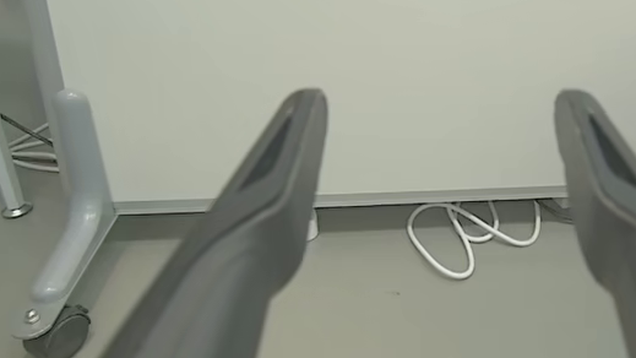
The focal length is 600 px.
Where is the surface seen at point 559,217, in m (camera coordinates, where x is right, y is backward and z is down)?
(0.371, -0.900, 0.066)

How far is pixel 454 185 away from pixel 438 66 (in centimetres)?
18.7

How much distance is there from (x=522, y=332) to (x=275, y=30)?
1.555 feet

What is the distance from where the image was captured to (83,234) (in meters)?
0.845

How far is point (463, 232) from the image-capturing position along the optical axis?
2.911 feet

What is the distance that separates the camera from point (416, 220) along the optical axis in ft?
3.037

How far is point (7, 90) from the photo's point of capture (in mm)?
1456

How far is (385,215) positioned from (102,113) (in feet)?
1.353

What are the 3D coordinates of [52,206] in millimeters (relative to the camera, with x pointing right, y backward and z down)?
(-390, -1032, 34)

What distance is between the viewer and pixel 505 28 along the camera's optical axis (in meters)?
0.701

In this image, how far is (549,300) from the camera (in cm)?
77.3

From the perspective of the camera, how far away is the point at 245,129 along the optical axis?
81.2cm

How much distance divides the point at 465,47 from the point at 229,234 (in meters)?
0.687

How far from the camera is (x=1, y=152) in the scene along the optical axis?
3.209 feet

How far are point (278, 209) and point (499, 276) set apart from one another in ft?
2.576

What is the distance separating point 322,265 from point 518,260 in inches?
10.66

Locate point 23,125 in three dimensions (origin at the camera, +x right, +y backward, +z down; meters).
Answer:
(-0.559, -1.311, -0.112)

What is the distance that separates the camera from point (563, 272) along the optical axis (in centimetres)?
80.8
